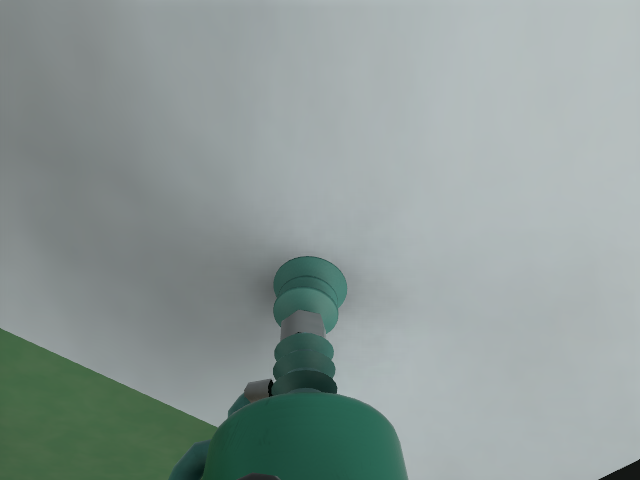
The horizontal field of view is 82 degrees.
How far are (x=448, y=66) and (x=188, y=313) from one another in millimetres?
114

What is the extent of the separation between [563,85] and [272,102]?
0.071 metres

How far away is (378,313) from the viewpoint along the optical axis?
0.126 meters

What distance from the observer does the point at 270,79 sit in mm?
93

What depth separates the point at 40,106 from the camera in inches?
4.00

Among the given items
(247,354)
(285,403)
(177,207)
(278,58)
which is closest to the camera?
(285,403)

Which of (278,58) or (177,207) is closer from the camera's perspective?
(278,58)

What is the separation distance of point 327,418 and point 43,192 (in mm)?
111

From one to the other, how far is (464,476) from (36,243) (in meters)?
0.198

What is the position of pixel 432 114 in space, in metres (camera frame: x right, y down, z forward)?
(0.029, -0.032, 0.094)

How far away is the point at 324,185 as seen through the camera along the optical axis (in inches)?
4.16

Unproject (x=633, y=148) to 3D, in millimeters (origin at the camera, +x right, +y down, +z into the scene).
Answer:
(80, -23, 94)

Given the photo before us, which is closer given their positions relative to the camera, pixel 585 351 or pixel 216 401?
pixel 585 351

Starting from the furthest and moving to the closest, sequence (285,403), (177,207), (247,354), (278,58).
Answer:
(247,354) > (177,207) > (278,58) > (285,403)

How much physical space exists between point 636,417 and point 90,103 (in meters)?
0.215

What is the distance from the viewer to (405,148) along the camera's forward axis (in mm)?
99

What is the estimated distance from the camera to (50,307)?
5.43 inches

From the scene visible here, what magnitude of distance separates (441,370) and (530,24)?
4.38 inches

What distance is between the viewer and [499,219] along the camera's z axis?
0.106 meters

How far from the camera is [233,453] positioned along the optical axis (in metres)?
0.062

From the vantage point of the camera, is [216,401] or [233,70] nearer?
[233,70]

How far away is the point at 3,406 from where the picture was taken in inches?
21.31

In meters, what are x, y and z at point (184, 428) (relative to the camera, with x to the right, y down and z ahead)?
(-0.220, 0.306, 0.597)
